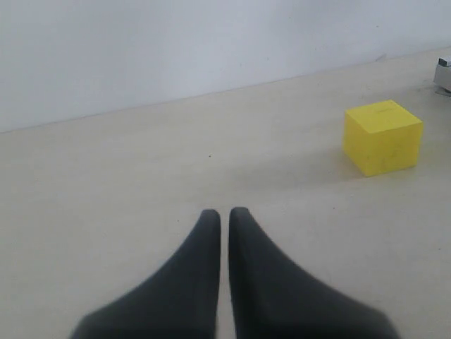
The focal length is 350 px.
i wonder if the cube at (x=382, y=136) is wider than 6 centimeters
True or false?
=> True
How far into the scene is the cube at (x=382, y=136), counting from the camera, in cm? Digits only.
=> 36.6
